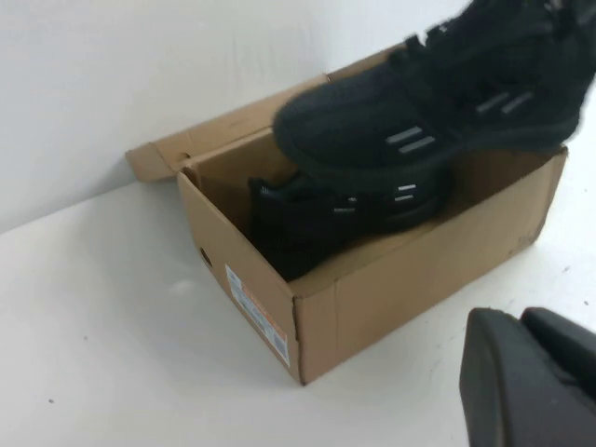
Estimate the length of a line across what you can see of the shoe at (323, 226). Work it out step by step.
Actual span ~ 19.2 cm
Edge pixels: (250, 228), (417, 225)
Span in the image = sqrt((417 - 250)**2 + (228 - 225)**2) = 167 px
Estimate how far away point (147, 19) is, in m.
0.659
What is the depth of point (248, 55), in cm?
76.2
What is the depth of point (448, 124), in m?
0.404
